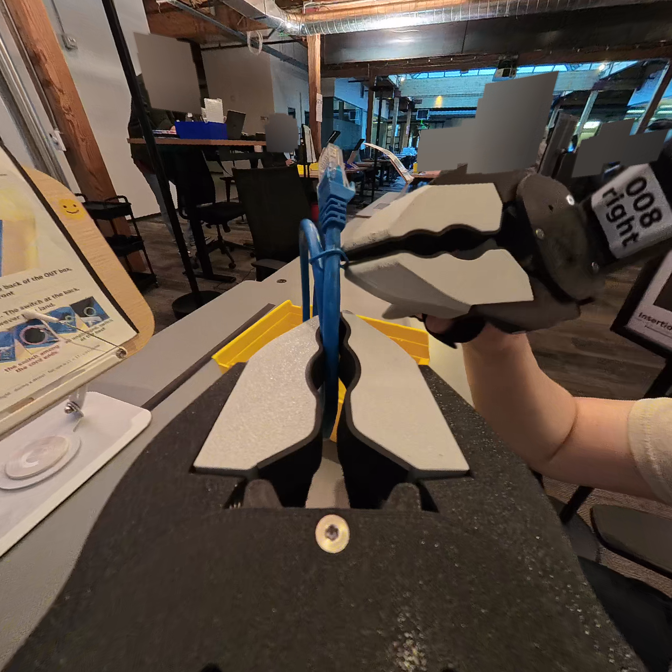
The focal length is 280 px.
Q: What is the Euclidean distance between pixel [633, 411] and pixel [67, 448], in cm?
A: 69.1cm
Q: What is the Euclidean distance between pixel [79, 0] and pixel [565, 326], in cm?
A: 640.7cm
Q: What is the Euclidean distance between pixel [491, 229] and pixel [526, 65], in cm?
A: 747.0cm
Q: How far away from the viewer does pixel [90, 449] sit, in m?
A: 0.392m
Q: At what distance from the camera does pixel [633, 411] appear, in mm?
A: 299mm
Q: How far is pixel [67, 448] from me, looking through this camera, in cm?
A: 38.4cm
